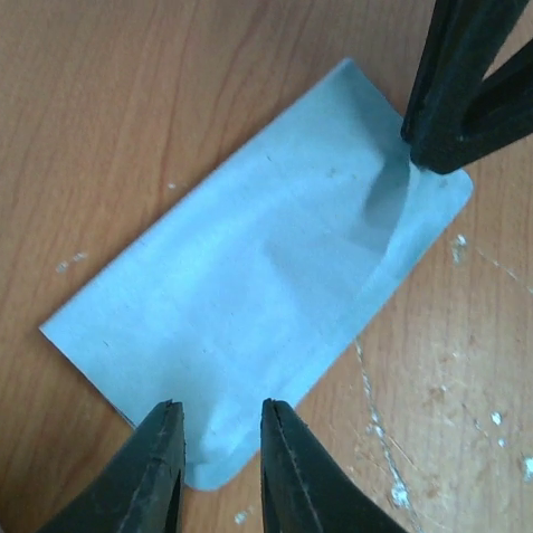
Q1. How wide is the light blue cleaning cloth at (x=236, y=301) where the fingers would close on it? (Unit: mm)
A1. 69mm.

